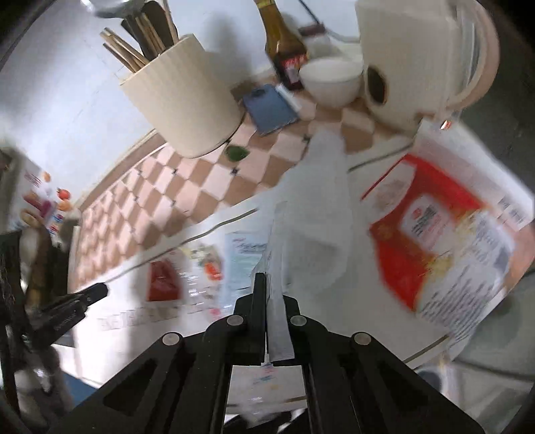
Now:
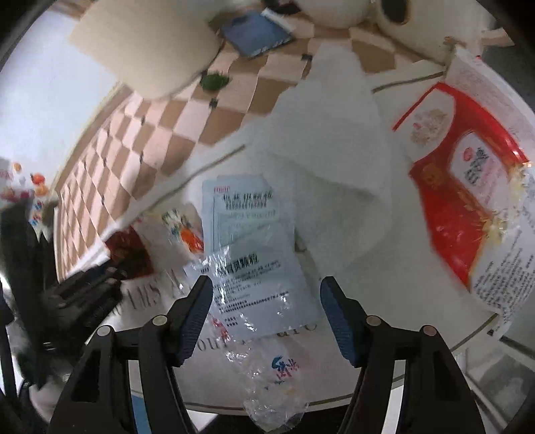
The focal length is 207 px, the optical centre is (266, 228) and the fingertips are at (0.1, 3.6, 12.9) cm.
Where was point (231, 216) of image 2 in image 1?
[244, 257]
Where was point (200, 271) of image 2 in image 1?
[217, 296]
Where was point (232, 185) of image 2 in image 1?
[247, 237]
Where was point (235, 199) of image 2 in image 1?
[249, 246]
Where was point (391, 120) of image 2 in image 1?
[360, 192]
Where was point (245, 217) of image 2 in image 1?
[254, 259]
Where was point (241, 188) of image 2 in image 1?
[253, 239]
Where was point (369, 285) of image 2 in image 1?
[332, 311]
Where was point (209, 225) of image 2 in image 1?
[227, 262]
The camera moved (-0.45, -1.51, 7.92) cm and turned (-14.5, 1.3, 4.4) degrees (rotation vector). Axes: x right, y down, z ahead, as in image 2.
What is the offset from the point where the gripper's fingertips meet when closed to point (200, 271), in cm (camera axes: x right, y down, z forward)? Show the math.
Same point in image 1: (217, 296)
Lens distortion: too large to triangulate
Estimated depth ≈ 17.6 cm
Right of the camera ≈ -5.9 cm
Down from the camera ≈ 3.8 cm
Offset = (right, down, depth) - fingertips = (-5.9, 3.8, 17.6) - (0.1, 3.6, 12.9) = (-6.0, 0.2, 4.7) cm
Between the fingers? no
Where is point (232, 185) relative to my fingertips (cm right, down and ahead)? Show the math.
Same point in image 1: (247, 237)
Lens distortion: small
With the camera's turn undone = (247, 237) rotated by (14.5, -1.3, -4.4) degrees = (241, 186)
Disparity in x = 241 - 232 = 9 px, too small to triangulate
Estimated depth ≈ 17.1 cm
Right of the camera ≈ -2.9 cm
Down from the camera ≈ -3.7 cm
Offset = (right, down, depth) - fingertips = (-2.9, -3.7, 17.1) - (0.1, 3.6, 12.9) = (-3.0, -7.3, 4.2) cm
Between the fingers? no
